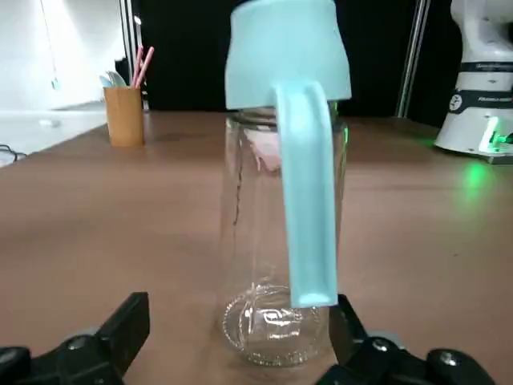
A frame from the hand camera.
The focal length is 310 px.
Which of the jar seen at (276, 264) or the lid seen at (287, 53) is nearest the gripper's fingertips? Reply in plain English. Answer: Nearer: the jar
